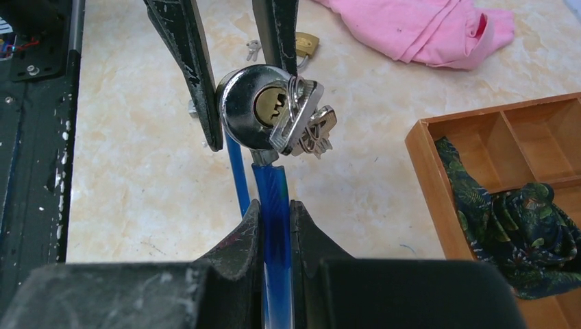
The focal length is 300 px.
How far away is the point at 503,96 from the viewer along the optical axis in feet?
1.217

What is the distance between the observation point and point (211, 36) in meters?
0.430

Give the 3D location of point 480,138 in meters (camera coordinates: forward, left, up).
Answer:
(0.345, -0.223, 0.033)

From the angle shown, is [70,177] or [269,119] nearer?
[269,119]

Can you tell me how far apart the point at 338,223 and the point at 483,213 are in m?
0.136

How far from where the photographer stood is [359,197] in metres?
0.330

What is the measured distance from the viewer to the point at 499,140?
0.318m

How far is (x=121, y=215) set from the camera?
334 mm

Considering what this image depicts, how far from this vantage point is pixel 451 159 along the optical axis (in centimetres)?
32.0

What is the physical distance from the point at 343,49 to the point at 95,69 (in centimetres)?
35.2

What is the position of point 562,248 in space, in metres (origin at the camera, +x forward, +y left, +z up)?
(0.241, -0.224, -0.067)

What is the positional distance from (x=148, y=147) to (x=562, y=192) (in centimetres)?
47.6

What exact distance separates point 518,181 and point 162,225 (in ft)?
1.250

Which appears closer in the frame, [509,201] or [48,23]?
[509,201]

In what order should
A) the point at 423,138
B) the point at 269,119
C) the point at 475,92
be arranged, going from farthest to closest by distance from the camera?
the point at 475,92, the point at 423,138, the point at 269,119

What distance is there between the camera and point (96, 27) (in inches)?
17.64

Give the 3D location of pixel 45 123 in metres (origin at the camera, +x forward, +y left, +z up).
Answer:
(0.383, 0.321, 0.056)

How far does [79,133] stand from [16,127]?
8.2cm

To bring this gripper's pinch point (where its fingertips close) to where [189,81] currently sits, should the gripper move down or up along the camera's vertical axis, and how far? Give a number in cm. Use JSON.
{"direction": "up", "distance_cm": 5.0}

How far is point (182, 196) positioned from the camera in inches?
13.37

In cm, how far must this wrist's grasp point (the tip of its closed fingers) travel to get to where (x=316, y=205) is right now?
18.4

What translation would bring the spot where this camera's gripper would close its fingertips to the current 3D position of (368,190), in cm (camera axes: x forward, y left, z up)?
(18.4, -9.2, -0.6)

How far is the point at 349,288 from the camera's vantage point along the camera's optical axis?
0.032 metres

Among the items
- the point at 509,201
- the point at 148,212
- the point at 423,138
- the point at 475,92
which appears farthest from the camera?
the point at 475,92

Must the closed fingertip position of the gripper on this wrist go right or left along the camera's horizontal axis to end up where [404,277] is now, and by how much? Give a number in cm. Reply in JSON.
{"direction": "right", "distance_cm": 1.7}

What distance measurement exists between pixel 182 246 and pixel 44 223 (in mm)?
165
